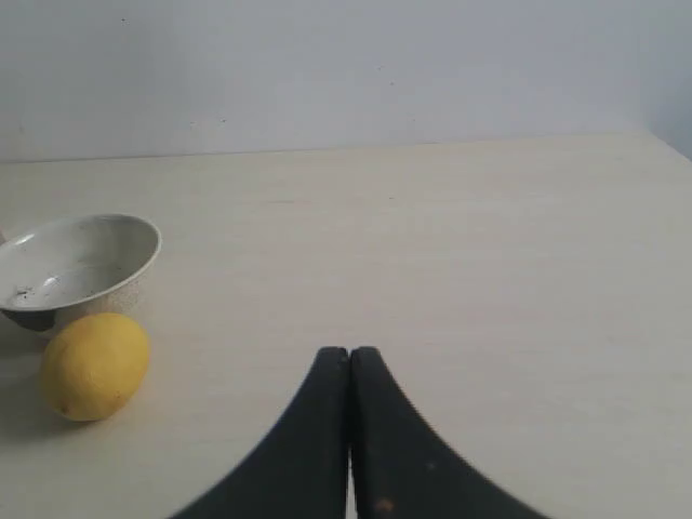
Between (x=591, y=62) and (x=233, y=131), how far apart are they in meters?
0.439

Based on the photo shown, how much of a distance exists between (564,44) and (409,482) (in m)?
0.657

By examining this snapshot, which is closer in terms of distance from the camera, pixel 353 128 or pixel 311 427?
pixel 311 427

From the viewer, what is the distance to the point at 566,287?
1.408 feet

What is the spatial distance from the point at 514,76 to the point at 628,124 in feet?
0.563

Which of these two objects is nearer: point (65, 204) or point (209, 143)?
point (65, 204)

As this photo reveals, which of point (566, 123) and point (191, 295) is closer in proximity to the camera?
point (191, 295)

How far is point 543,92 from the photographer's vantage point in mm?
653

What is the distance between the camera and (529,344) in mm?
376

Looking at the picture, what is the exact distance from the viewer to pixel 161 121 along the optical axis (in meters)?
0.659

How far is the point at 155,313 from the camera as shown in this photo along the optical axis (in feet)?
1.356

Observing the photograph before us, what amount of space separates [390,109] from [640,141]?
0.316m

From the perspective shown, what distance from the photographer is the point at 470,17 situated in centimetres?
60.0

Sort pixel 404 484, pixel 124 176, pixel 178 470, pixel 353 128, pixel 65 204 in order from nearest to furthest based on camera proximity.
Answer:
pixel 404 484
pixel 178 470
pixel 65 204
pixel 124 176
pixel 353 128

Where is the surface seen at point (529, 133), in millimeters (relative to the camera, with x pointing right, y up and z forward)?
(236, 134, 683)

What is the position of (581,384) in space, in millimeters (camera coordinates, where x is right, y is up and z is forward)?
(152, -93, 344)

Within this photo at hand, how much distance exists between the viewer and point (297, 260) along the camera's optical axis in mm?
471

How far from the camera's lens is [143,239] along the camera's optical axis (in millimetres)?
427

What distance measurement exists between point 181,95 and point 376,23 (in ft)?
0.805

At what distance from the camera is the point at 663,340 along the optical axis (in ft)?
1.235

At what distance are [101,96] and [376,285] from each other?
0.429m

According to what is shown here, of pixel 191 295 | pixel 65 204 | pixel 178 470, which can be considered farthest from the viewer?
pixel 65 204

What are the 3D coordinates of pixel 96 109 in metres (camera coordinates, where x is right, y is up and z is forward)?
(-0.298, 0.155, 0.647)
